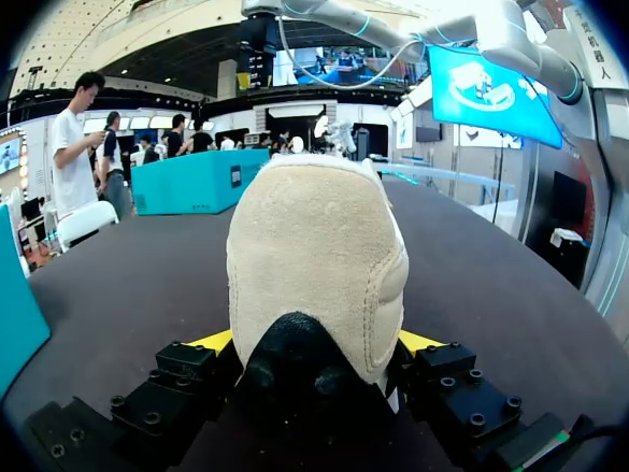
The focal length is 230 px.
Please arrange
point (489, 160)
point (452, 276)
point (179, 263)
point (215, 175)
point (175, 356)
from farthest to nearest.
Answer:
point (489, 160)
point (215, 175)
point (179, 263)
point (452, 276)
point (175, 356)

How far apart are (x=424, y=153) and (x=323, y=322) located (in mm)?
6496

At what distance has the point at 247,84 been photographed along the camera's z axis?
571.6cm

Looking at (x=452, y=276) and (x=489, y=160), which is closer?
(x=452, y=276)

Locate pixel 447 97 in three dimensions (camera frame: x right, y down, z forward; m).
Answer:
(0.933, -0.995, 1.185)

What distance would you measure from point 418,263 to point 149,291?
310mm

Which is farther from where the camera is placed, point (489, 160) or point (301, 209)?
point (489, 160)

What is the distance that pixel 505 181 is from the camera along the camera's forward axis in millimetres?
2469

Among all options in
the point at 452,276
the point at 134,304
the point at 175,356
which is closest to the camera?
the point at 175,356

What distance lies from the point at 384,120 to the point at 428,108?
5.416 feet

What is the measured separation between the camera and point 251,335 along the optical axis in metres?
0.07

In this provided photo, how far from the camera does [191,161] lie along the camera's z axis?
42.9cm

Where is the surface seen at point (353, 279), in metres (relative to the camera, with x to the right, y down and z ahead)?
(0.012, 0.013, 0.068)

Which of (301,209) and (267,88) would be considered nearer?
(301,209)

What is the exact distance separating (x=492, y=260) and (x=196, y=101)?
349.71 inches

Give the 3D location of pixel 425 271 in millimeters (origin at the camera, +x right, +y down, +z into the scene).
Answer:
(127, 40, 237)

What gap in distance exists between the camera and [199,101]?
6.28 meters

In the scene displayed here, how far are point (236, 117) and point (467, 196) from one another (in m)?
6.70

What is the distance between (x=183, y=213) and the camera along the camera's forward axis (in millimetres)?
480

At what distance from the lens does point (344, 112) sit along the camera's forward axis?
6.23 m

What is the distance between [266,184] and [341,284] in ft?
0.13

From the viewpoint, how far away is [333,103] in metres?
6.03

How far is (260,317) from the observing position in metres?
0.07
